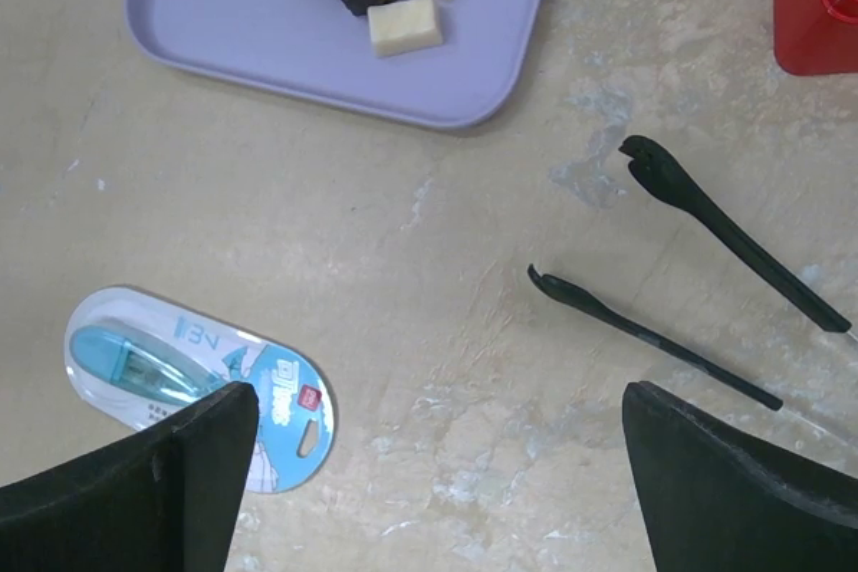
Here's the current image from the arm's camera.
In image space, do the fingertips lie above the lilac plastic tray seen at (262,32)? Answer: No.
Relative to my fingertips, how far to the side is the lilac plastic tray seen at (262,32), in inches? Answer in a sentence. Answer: The side offset from the fingertips to the lilac plastic tray seen at (262,32) works out to 3.8 inches to the left.
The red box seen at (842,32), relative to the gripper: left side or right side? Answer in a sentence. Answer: To reach the red box seen at (842,32), the hand has to go right.
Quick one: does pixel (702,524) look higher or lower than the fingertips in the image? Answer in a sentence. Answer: Pixel (702,524) is lower in the image.
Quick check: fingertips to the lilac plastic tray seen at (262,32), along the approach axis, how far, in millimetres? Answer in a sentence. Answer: The along-axis distance from the fingertips to the lilac plastic tray seen at (262,32) works out to 250 millimetres.
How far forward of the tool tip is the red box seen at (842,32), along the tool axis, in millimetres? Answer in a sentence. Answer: Along the tool axis, the red box seen at (842,32) sits beyond the tool tip by 161 millimetres.
